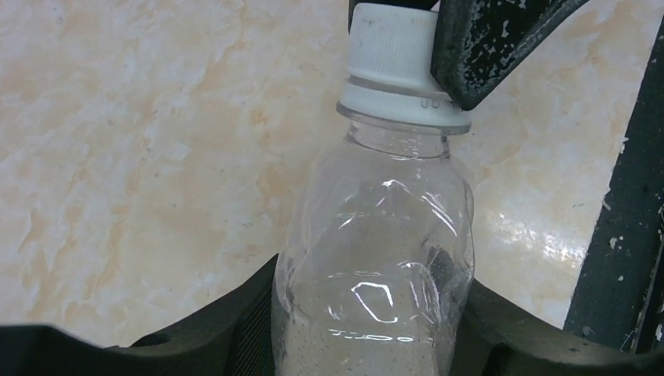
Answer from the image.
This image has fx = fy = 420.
Q1. Quick one: how much further out is pixel (280, 27) than pixel (373, 23)? [inches]
A1. 8.4 inches

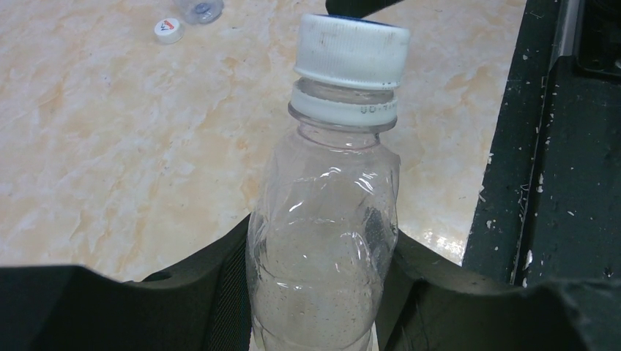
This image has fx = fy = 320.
Q2. Quick one: how much further out is pixel (238, 190) than pixel (338, 332)? [inches]
A2. 7.2 inches

